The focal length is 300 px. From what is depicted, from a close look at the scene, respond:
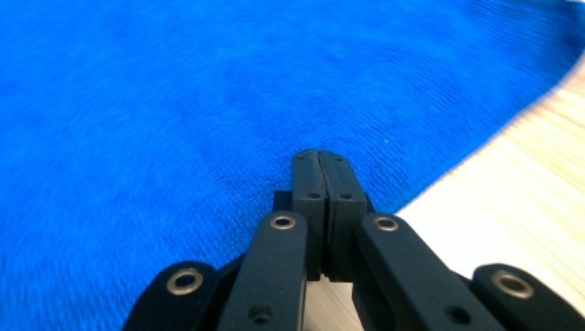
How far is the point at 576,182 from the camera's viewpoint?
13.4 cm

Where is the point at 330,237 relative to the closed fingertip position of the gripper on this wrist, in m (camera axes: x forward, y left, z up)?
(-0.031, -0.002, -0.013)

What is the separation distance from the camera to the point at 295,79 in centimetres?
17.1

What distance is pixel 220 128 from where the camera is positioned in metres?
0.15

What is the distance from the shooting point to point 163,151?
0.468 ft

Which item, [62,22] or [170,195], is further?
[62,22]

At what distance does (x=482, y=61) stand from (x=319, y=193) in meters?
0.15

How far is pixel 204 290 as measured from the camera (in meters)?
0.05

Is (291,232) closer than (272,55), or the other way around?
(291,232)

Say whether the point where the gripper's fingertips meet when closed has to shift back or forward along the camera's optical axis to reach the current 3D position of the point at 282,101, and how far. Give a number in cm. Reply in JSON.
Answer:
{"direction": "forward", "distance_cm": 5.1}

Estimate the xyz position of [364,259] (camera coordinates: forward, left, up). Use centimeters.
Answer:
(7.3, -1.8, -2.3)

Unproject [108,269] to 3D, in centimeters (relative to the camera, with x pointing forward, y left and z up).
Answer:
(10.1, 6.2, -3.5)

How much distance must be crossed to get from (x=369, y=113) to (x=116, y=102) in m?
0.14

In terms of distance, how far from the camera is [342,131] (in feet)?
0.48

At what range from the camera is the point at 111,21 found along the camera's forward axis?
19.9 centimetres

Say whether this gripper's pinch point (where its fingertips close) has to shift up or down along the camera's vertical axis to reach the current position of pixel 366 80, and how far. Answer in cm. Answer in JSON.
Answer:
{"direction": "up", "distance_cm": 5.3}

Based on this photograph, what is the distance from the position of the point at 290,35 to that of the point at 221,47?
4.4cm

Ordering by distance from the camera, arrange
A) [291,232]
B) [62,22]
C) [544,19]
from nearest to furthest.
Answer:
[291,232] → [544,19] → [62,22]

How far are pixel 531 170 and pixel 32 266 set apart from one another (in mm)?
205

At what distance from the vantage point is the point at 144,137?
5.91 inches

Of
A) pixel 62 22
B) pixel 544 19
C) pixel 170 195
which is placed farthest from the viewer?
pixel 62 22

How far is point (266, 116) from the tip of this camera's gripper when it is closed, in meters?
0.06

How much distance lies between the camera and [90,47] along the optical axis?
0.19m

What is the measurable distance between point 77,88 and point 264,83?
108mm

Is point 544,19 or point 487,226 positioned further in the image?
point 544,19

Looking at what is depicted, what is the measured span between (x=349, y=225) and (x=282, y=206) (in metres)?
0.02

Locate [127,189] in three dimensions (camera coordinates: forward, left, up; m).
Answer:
(0.128, 0.071, -0.011)
